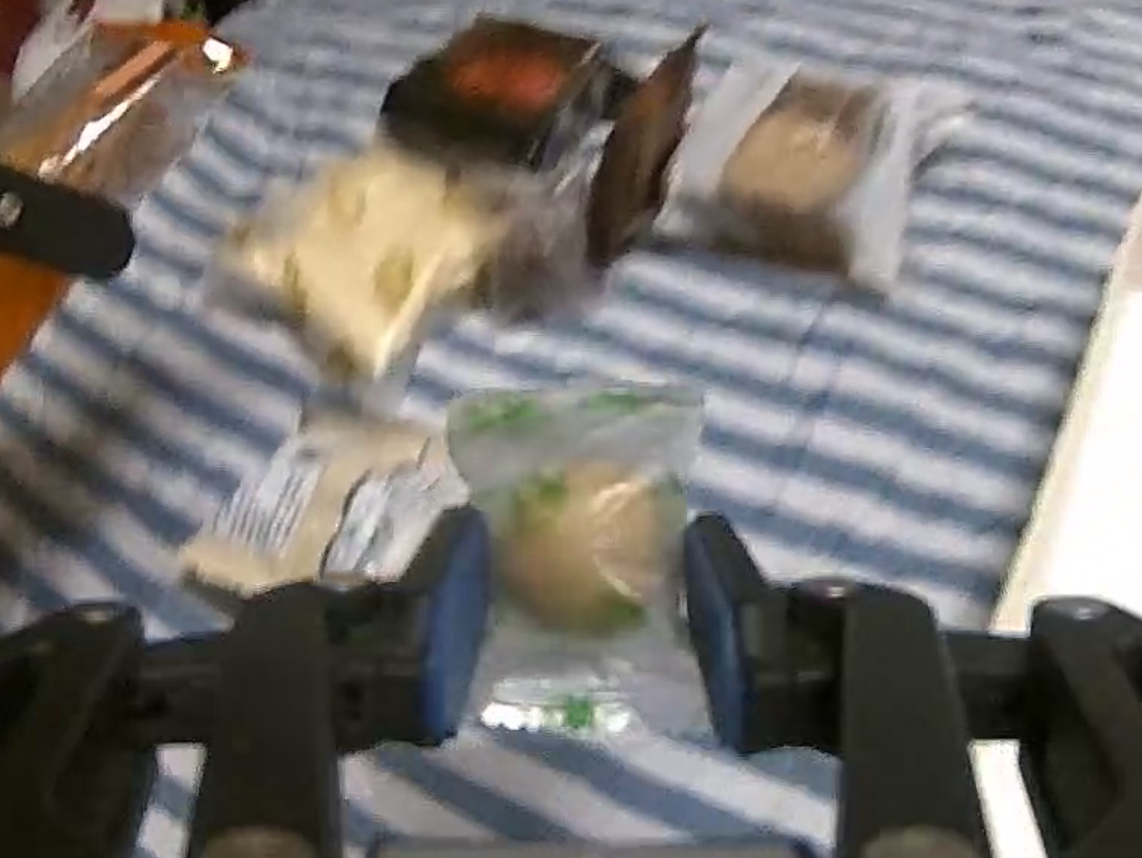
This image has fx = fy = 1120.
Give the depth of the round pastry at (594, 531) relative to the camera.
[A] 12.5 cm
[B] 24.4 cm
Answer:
[A] 12.5 cm
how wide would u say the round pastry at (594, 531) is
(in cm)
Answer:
2.0 cm
